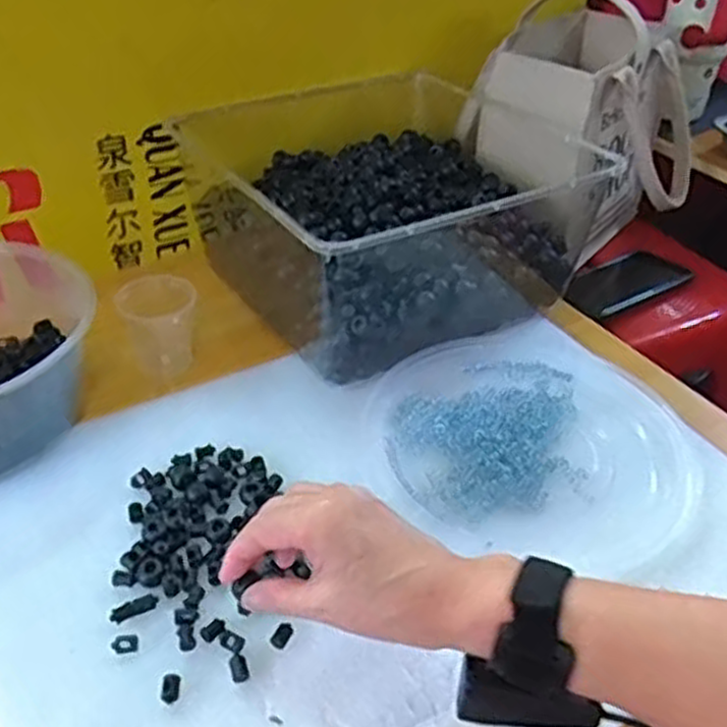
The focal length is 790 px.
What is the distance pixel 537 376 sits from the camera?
2.240 feet

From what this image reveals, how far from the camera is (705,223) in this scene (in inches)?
42.91

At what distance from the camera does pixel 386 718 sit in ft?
1.49

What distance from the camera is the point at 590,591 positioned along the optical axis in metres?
0.39

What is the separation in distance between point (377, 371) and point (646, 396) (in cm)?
22.6

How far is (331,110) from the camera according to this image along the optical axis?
85.3 centimetres

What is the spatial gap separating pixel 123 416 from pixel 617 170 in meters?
0.47

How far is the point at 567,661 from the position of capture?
377 mm

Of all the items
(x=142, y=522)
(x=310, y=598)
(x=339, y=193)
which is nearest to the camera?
(x=310, y=598)

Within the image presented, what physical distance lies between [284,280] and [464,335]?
17.1cm

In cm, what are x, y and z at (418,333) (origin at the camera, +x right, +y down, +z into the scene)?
(4.7, -2.5, 67.1)

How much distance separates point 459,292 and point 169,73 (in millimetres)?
414

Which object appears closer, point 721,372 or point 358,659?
point 358,659

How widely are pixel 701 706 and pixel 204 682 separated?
26.7 centimetres

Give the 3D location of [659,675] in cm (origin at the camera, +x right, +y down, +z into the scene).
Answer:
(13.4, 14.1, 35.7)

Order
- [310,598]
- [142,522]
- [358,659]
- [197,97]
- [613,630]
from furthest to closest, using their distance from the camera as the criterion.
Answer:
[197,97]
[142,522]
[358,659]
[310,598]
[613,630]

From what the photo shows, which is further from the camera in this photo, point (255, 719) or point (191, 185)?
point (191, 185)

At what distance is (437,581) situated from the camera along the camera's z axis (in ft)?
1.31

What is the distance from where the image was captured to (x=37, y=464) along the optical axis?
57.9 centimetres

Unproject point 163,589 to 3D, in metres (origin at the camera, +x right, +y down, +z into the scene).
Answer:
(-0.128, 0.144, 0.499)

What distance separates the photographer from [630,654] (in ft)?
1.19

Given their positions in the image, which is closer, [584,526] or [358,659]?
[358,659]

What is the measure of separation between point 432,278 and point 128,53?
0.41m
